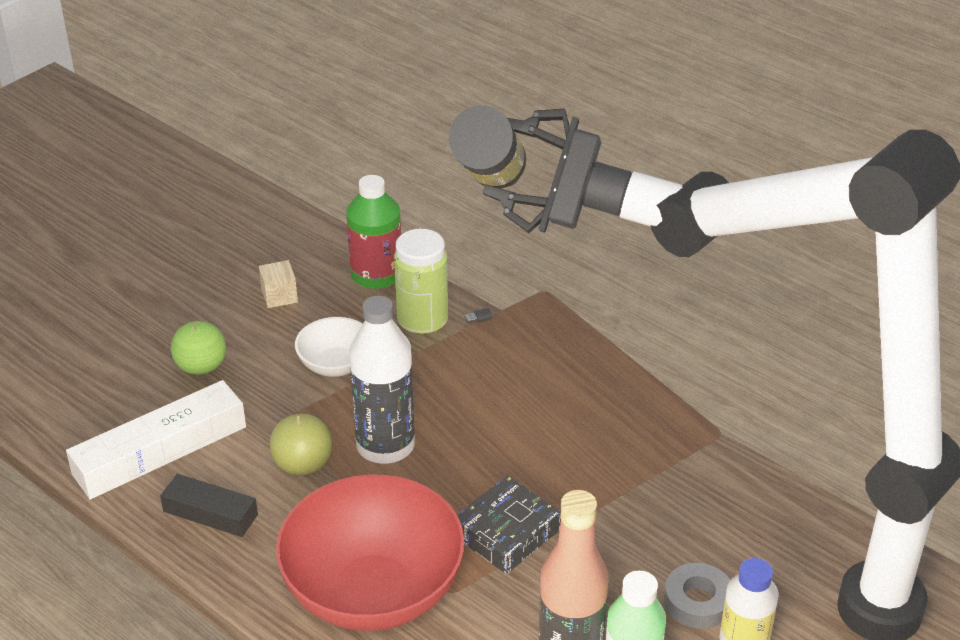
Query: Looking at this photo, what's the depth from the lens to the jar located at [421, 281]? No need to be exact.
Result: approx. 1.8 m
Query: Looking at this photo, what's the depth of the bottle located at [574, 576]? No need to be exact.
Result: approx. 1.3 m
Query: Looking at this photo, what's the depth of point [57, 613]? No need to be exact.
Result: approx. 2.6 m
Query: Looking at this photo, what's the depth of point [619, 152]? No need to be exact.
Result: approx. 3.7 m
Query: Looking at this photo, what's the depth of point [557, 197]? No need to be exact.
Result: approx. 1.5 m
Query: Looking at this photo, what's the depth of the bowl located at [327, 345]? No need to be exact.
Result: approx. 1.8 m
